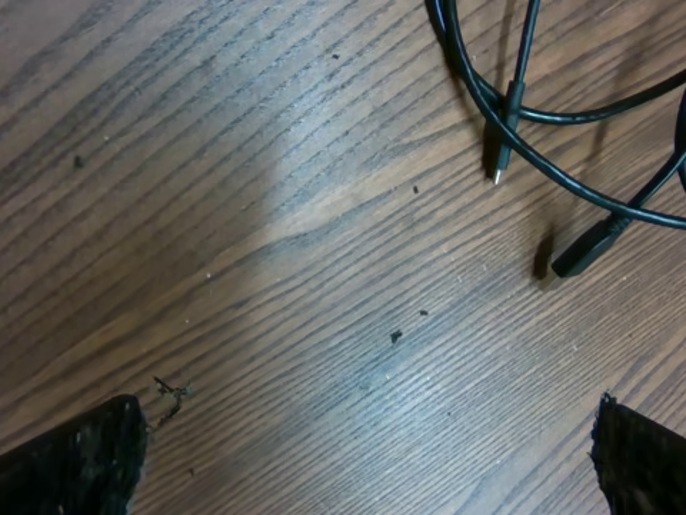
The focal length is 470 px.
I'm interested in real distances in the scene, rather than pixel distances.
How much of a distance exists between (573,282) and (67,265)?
0.21 m

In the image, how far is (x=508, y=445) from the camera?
0.23m

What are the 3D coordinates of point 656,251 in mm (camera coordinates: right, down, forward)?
(159, -3, 223)

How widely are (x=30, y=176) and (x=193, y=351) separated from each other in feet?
0.27

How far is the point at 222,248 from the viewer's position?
0.587 feet

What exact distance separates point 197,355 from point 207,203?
59mm

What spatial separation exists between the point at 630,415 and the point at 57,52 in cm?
18.8

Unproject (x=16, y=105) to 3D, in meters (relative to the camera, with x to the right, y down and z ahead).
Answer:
(-0.105, -0.049, 0.156)

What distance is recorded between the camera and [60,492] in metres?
0.07

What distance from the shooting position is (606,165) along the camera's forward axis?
20.7cm

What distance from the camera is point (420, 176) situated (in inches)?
7.46

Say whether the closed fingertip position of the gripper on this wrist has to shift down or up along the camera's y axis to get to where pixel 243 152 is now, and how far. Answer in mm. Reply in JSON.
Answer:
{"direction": "up", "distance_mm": 73}

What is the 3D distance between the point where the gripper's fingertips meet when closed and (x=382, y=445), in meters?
0.13

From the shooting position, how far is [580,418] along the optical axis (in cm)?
23.4

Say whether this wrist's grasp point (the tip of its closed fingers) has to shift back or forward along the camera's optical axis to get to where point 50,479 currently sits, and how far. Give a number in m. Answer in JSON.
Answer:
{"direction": "back", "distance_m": 0.023}

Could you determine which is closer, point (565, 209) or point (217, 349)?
point (217, 349)

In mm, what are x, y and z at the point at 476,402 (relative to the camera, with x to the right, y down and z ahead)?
(64, 69, 218)

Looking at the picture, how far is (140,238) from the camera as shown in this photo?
0.565ft

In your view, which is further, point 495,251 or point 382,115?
point 495,251

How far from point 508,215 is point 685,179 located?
8.7 cm

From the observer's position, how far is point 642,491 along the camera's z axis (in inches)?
2.98

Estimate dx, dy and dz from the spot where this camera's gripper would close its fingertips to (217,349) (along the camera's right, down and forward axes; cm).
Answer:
(-5.5, 0.2, 9.2)

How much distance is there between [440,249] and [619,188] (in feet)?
0.31

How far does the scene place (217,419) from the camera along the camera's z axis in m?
0.19
